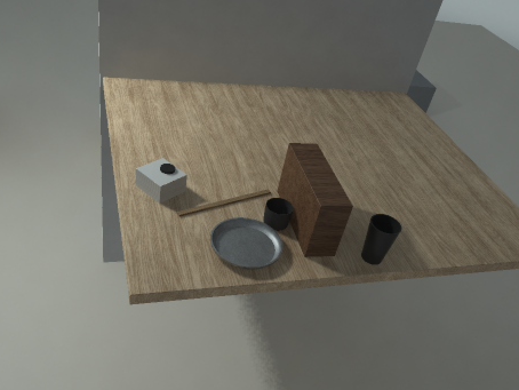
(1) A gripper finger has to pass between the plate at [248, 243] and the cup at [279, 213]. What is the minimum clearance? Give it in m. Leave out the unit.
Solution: 0.012
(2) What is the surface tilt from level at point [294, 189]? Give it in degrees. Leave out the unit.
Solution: 90
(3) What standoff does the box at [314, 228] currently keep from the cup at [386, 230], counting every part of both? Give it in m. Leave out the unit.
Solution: 0.059
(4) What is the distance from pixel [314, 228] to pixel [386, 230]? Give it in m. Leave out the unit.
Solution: 0.196
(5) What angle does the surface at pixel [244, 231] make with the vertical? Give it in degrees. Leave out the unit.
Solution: 88
